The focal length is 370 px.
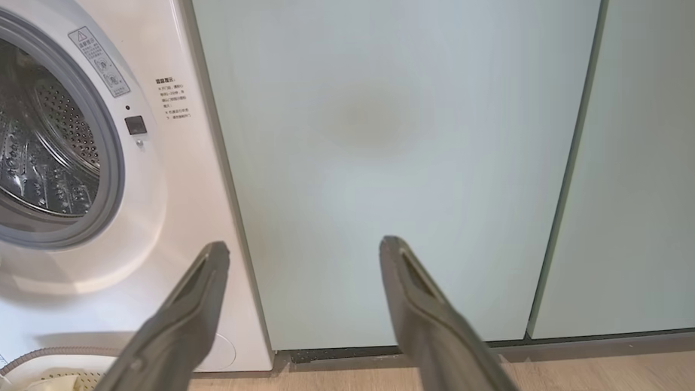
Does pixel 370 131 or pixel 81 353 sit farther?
pixel 81 353

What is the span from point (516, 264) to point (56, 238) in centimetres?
67.0

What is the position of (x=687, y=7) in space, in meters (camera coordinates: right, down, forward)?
(0.344, -0.190, 0.394)

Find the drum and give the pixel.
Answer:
(21,135)

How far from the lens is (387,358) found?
67.8cm

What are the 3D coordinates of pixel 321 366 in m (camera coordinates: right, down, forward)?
(-0.049, 0.314, 0.667)

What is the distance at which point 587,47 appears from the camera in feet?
1.33

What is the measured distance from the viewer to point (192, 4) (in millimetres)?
366

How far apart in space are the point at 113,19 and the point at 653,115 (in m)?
0.60

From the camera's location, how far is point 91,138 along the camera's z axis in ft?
1.49

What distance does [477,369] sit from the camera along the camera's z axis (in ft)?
0.22

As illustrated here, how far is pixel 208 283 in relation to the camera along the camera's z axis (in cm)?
8.8

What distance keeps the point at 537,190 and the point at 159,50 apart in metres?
0.47

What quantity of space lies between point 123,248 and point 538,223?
578 millimetres

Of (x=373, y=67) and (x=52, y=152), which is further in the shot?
(x=52, y=152)

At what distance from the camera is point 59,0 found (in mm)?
348

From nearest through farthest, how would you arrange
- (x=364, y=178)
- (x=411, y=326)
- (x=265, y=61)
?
(x=411, y=326), (x=265, y=61), (x=364, y=178)

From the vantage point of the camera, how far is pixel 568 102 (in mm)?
434
